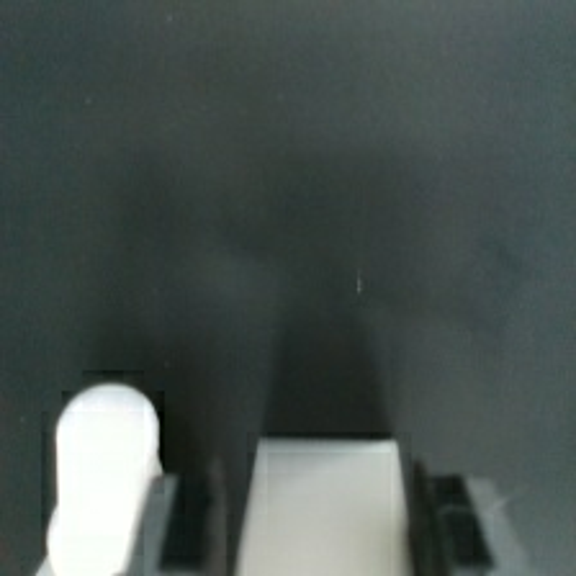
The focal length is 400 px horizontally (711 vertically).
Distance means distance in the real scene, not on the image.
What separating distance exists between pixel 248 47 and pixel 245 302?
0.034m

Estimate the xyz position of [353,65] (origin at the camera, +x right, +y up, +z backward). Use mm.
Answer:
(13, 27, -88)

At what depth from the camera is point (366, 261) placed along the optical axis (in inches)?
3.78

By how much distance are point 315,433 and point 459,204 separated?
47 mm

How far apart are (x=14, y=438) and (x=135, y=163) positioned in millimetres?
63

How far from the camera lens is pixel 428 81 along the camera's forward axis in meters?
0.087

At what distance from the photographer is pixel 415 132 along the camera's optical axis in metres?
0.089

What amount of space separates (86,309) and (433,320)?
8.9 centimetres

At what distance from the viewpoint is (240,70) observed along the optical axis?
0.091m

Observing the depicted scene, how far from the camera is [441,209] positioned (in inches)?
3.61

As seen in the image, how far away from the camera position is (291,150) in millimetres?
93

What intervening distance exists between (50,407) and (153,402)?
1.21 inches

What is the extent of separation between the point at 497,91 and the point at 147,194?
8.0 cm

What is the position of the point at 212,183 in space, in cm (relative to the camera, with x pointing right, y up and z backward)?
(-1.9, 1.3, -9.7)

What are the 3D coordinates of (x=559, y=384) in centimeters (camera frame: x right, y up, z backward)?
(6.3, -1.3, -9.6)

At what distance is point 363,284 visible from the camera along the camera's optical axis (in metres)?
0.097

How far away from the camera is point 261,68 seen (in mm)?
91

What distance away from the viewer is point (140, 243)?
0.102m
